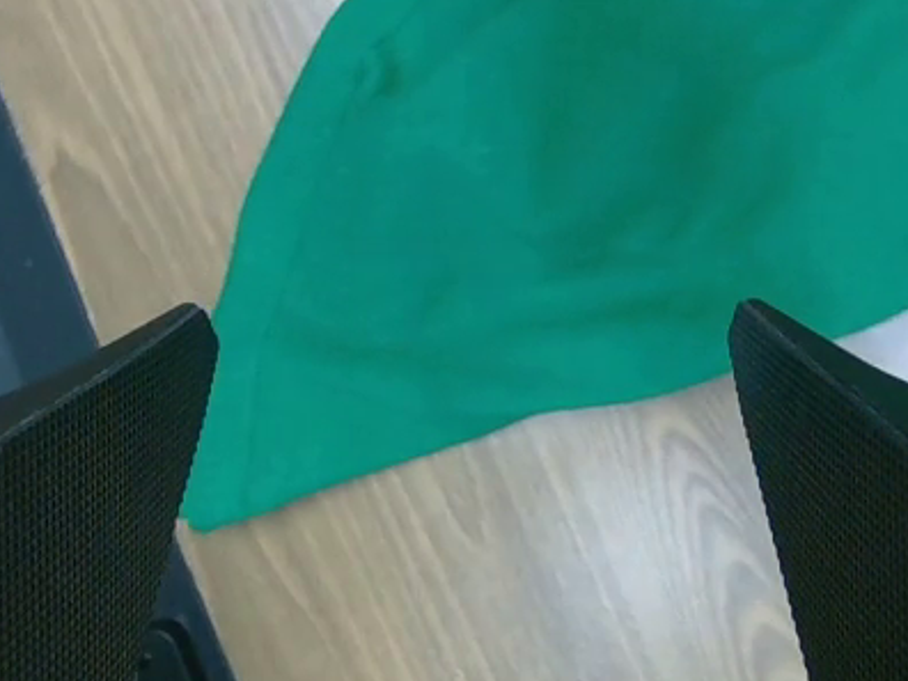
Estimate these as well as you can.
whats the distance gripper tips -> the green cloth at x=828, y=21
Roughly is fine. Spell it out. Five inches
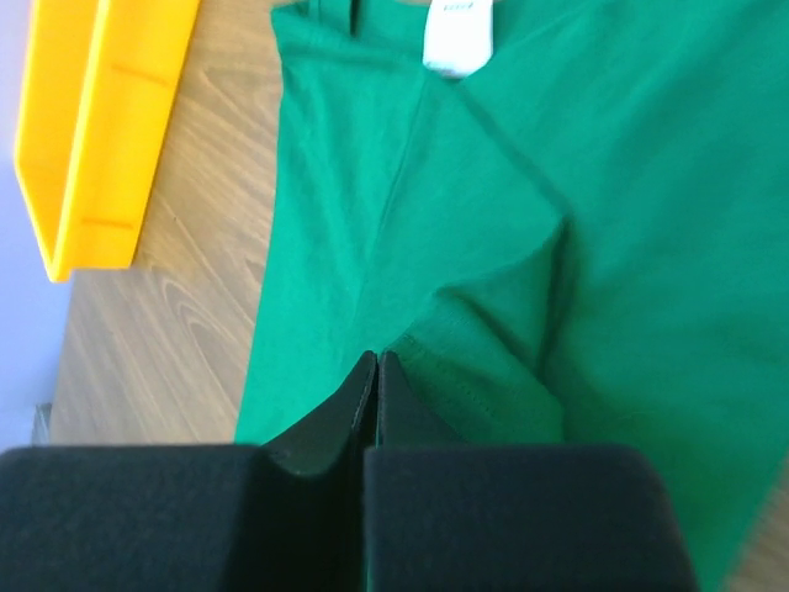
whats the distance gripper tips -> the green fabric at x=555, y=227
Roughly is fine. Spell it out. Three inches
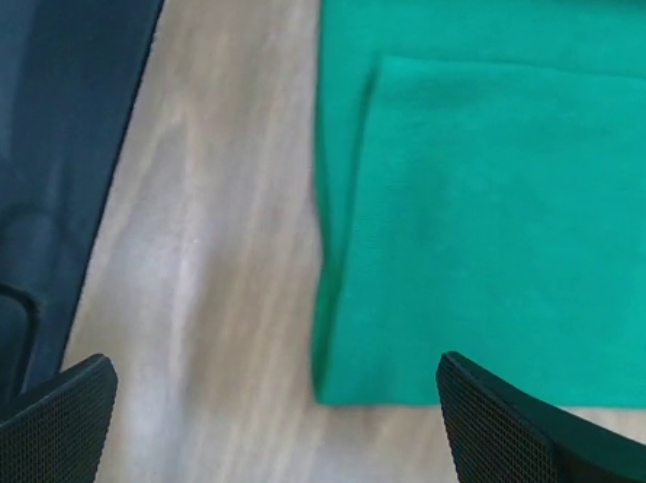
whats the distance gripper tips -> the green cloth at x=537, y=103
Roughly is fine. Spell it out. Five inches
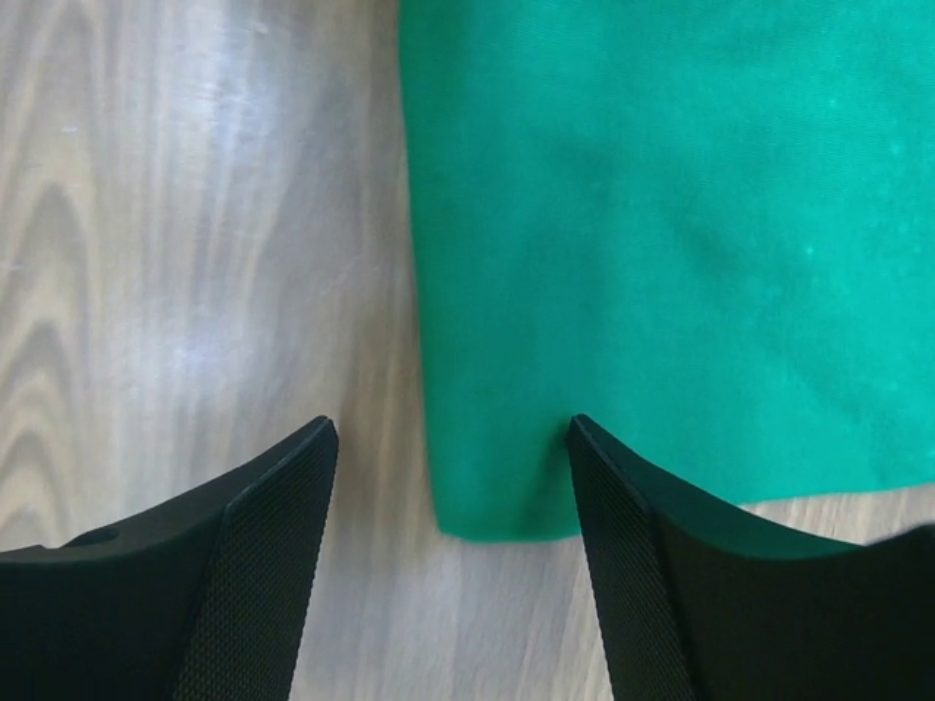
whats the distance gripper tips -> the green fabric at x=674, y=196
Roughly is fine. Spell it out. Four inches
